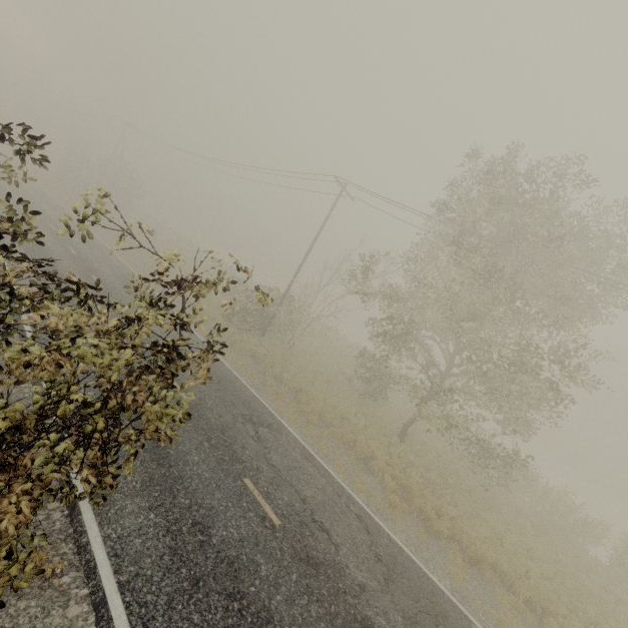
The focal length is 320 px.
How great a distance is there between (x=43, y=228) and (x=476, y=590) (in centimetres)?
2901

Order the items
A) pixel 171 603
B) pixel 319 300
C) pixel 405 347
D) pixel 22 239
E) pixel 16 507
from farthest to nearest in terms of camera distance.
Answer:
pixel 319 300, pixel 405 347, pixel 171 603, pixel 22 239, pixel 16 507

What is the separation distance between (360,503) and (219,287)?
25.4 m

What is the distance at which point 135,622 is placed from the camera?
4941 millimetres

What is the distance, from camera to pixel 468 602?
8.85 metres

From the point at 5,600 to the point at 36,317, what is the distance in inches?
179

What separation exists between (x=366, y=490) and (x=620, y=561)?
47.2ft

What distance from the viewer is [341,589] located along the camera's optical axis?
23.0 feet

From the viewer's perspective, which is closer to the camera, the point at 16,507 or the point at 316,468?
the point at 16,507

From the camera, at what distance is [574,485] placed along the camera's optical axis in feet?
94.6

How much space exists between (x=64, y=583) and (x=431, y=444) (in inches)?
714

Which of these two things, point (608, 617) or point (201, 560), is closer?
point (201, 560)

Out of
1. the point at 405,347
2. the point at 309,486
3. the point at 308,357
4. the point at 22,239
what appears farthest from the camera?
the point at 308,357

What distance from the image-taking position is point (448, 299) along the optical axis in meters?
11.4

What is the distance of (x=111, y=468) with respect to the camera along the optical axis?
4185 millimetres

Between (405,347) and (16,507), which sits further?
(405,347)

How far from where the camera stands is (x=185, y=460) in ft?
27.4

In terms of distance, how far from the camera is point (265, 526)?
25.0 feet

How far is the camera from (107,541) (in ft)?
19.0

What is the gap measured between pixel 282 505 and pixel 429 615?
13.7 feet

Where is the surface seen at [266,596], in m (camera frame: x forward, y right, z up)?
(6.13, -0.90, -5.38)

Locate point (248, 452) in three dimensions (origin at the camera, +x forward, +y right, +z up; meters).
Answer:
(9.88, -2.00, -4.26)

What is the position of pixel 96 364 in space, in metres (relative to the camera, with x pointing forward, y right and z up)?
(3.37, -2.28, -0.53)
